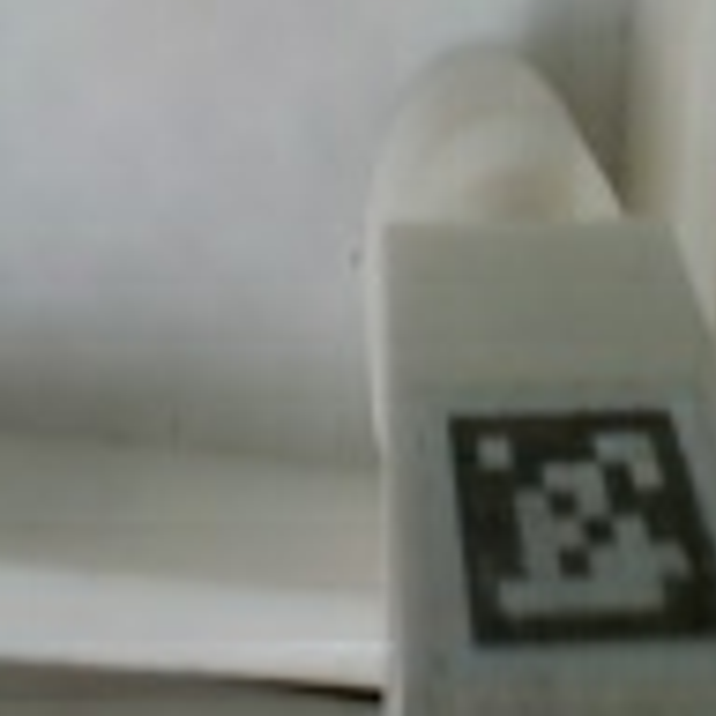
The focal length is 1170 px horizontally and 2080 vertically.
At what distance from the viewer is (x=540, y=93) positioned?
14.9 cm

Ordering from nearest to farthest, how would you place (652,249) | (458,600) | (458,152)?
(458,600) < (652,249) < (458,152)

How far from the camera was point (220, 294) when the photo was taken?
16.1 centimetres

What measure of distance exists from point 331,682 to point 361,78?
4.6cm

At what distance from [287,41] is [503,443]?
0.227ft

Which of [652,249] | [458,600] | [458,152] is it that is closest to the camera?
[458,600]

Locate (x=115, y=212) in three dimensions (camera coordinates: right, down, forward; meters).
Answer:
(-0.032, -0.011, 0.159)

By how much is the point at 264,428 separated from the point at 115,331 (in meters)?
0.021

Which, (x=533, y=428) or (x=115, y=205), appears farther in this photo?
(x=115, y=205)

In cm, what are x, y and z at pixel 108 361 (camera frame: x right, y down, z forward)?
(-3.3, 0.0, 16.2)

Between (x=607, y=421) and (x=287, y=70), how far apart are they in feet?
0.232

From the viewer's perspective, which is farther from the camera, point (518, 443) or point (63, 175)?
point (63, 175)

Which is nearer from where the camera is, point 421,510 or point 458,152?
point 421,510

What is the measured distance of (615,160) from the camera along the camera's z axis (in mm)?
162

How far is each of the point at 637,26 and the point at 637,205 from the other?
0.014m

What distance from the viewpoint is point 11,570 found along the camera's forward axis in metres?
0.141

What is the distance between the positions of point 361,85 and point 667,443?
7.1cm

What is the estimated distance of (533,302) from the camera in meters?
0.110

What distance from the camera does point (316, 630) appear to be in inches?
5.59

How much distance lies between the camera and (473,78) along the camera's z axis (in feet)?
0.497

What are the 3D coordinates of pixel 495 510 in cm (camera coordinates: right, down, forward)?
(1.1, 0.7, 9.1)

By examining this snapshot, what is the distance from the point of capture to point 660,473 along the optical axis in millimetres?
94

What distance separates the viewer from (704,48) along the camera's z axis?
5.38 inches
